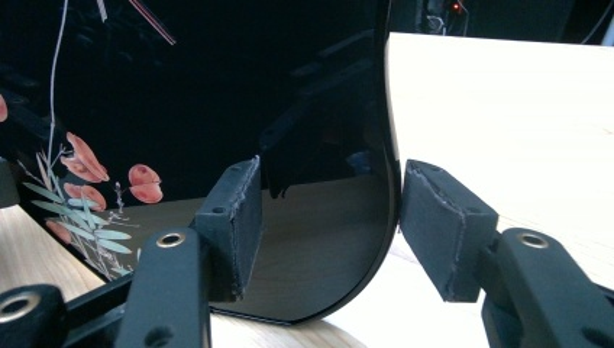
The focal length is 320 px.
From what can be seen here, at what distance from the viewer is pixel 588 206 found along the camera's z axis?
17.4 cm

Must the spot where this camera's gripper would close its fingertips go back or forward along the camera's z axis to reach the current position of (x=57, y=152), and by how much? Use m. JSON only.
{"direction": "forward", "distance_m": 0.023}

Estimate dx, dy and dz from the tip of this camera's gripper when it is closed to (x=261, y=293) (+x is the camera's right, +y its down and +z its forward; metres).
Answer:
(-0.028, 0.044, 0.020)

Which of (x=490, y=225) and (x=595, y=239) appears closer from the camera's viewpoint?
(x=490, y=225)

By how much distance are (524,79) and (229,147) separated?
0.315m

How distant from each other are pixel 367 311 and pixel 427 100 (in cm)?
21.4

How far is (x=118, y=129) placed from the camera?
0.114 meters

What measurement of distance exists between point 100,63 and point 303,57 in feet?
0.226

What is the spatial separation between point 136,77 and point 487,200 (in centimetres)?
19.2

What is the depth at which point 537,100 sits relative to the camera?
26.4cm

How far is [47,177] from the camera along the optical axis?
0.153 m

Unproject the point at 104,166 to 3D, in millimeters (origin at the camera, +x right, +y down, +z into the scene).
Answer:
(-83, -3, 129)

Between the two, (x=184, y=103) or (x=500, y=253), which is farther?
(x=184, y=103)

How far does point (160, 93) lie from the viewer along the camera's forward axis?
9.9 cm

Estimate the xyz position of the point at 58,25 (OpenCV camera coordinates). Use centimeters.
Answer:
(-7.9, -4.7, 10.0)

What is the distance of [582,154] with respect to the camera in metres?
0.207

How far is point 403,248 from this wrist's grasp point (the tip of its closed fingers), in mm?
83

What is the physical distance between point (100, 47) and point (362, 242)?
0.102m

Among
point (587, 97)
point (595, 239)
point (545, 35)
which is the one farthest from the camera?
point (545, 35)

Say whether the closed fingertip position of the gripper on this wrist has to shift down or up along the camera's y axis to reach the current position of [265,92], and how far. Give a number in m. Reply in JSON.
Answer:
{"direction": "up", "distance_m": 0.029}

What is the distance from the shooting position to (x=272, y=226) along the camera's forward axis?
105mm

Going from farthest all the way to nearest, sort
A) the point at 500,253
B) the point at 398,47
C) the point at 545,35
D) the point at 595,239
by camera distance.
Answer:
the point at 545,35, the point at 398,47, the point at 595,239, the point at 500,253

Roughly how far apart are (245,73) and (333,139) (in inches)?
1.22

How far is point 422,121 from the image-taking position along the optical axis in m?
0.268

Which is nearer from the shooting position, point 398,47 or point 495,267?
point 495,267

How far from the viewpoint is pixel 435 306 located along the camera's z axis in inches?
5.73

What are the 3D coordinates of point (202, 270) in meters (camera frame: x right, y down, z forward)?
(-0.020, 0.019, 0.060)
